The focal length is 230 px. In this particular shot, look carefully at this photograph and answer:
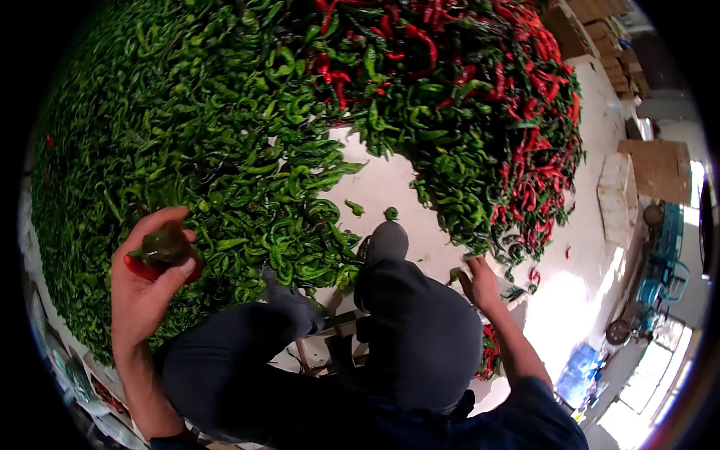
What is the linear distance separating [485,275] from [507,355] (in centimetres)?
17.9

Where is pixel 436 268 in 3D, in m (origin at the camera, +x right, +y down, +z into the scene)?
(0.228, 0.136, 0.724)

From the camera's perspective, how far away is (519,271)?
80.4cm

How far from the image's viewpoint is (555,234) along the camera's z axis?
81.9 centimetres

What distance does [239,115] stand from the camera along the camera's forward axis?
0.49 metres

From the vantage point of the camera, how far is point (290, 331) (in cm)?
49.2

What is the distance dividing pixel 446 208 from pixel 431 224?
3.14 inches

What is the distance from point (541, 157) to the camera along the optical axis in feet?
1.82

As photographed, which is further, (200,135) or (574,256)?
(574,256)

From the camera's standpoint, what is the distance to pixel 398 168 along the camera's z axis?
0.64 metres

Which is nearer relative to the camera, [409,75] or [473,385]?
[409,75]

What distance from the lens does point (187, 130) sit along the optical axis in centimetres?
44.0

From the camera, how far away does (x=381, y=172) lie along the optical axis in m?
0.64

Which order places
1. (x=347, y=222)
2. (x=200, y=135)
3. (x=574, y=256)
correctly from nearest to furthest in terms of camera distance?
(x=200, y=135), (x=347, y=222), (x=574, y=256)

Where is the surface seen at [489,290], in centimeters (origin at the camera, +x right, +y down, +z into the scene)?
(25.3, 13.0, 41.3)

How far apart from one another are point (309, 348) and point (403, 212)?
0.56 meters

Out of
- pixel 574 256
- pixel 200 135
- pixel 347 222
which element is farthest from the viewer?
pixel 574 256

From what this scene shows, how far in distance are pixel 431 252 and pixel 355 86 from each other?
0.55m

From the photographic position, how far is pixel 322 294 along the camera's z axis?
66.2 cm

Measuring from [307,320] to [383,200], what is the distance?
39.6 centimetres

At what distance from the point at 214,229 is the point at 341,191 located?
0.36m

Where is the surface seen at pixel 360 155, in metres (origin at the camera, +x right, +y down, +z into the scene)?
(-0.018, -0.198, 0.618)
